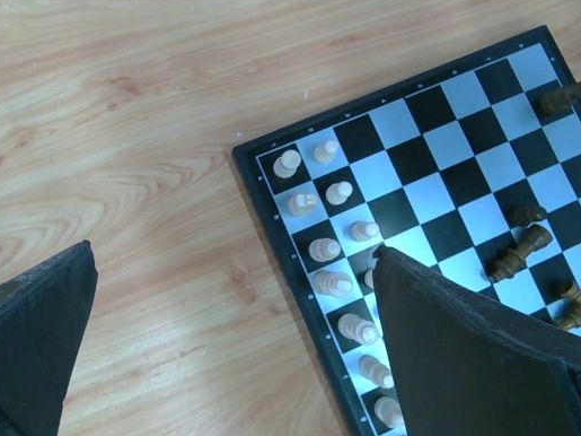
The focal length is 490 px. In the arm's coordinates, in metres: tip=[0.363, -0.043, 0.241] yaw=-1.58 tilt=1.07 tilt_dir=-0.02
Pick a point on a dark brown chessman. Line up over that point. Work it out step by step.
Dark brown chessman: pixel (560, 99)
Going straight down, the gripper lands at: (227, 273)
Error right in the image ≈ 0.254 m
Error up in the image ≈ 0.133 m
Image right, in the arm's axes = (cos(yaw), sin(yaw)) = (cos(-1.58), sin(-1.58)) = (-0.009, -1.000)
Image up, in the arm's axes = (-sin(yaw), cos(yaw)) = (1.000, -0.009)
Move = error right * image right + error up * image up = 0.254 * (-0.009, -1.000) + 0.133 * (1.000, -0.009) = (0.131, -0.255) m
Goal = tip + move = (0.363, -0.043) + (0.131, -0.255) = (0.494, -0.298) m
Length of the move = sqrt(0.131^2 + (-0.255)^2) = 0.287 m
Lined up before the move (within 0.02 m)? 0.287 >= 0.02, so no
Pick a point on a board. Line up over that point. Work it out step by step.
Board: pixel (454, 156)
Going straight down, the gripper lands at: (227, 273)
Error right in the image ≈ 0.176 m
Error up in the image ≈ 0.092 m
Image right, in the arm's axes = (cos(yaw), sin(yaw)) = (cos(-1.58), sin(-1.58)) = (-0.009, -1.000)
Image up, in the arm's axes = (-sin(yaw), cos(yaw)) = (1.000, -0.009)
Move = error right * image right + error up * image up = 0.176 * (-0.009, -1.000) + 0.092 * (1.000, -0.009) = (0.090, -0.177) m
Goal = tip + move = (0.363, -0.043) + (0.090, -0.177) = (0.453, -0.220) m
Length of the move = sqrt(0.090^2 + (-0.177)^2) = 0.199 m
Lined up before the move (within 0.02 m)? 0.199 >= 0.02, so no
